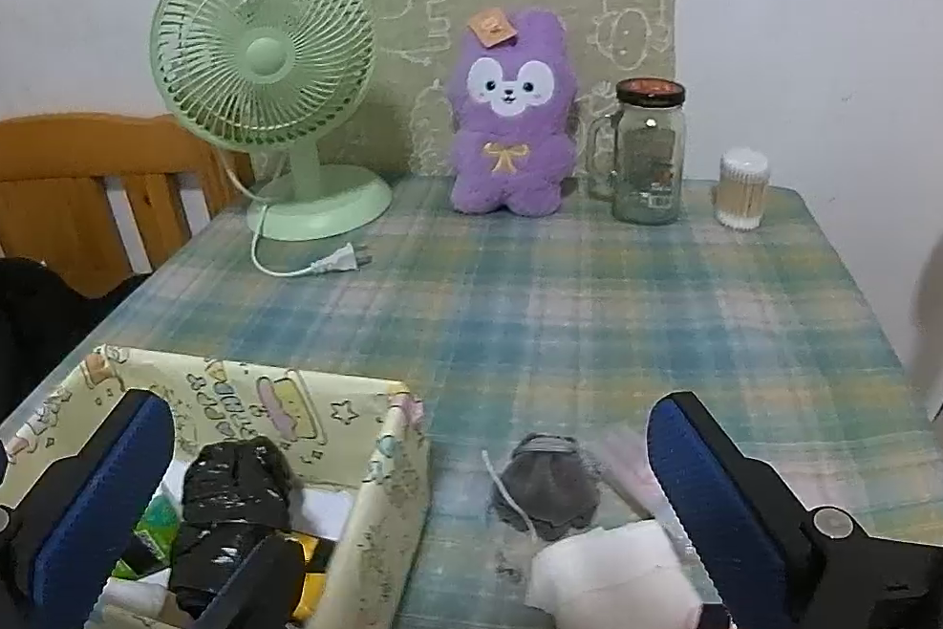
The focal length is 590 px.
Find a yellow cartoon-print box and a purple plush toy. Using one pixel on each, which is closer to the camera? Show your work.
Yellow cartoon-print box: at (386, 520), depth ≈ 22.6 cm
Purple plush toy: at (510, 128), depth ≈ 59.3 cm
Depths: 22.6 < 59.3
Closer: yellow cartoon-print box
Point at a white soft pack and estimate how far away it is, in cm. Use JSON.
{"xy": [615, 606], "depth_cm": 21.8}
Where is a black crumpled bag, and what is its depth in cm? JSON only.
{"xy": [228, 506], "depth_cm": 24.7}
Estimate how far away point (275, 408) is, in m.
0.294
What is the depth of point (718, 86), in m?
0.604
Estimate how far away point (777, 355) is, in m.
0.380
